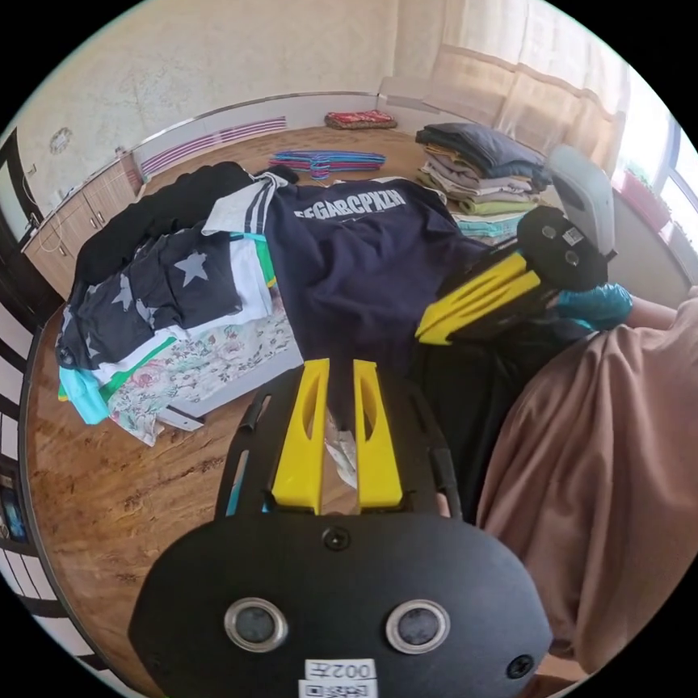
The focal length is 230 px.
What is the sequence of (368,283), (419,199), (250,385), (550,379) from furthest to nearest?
(250,385)
(419,199)
(368,283)
(550,379)

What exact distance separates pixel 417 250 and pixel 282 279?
0.966 ft

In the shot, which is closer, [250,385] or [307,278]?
[307,278]

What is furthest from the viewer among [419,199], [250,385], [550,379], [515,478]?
[250,385]

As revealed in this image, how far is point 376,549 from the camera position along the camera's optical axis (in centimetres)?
4.1

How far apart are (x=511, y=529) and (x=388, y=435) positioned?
16.5 cm

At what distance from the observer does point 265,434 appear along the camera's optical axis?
0.08m

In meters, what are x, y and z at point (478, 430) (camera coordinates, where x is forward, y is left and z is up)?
(0.183, -0.120, -0.074)

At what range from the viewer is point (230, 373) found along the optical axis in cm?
58.5

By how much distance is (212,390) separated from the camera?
0.59 meters

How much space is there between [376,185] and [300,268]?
0.43 metres

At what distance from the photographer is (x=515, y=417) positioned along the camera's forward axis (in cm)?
17.3

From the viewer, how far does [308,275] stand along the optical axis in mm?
372

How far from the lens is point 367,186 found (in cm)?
57.1

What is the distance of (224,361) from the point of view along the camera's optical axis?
53.2 centimetres

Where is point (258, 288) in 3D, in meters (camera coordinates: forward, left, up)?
(0.386, 0.164, 0.111)

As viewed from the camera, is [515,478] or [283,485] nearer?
[283,485]

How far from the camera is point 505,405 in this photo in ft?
0.63

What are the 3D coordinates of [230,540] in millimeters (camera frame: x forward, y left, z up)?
(40, 30, -48)

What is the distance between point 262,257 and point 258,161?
100.5 cm

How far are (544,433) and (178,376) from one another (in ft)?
2.18

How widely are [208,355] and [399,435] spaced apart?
0.52m

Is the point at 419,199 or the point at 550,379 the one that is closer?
the point at 550,379
